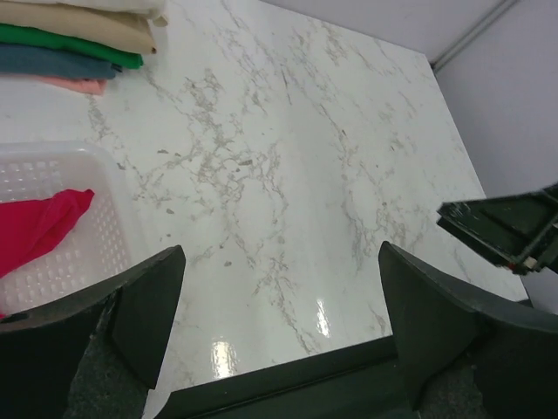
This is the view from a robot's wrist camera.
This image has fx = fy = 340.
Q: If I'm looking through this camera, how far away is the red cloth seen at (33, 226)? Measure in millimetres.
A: 325 mm
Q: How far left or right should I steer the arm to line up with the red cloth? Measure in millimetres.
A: 239 mm left
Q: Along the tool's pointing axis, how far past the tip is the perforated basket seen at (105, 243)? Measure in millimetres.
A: 122 mm
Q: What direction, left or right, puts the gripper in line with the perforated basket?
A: left
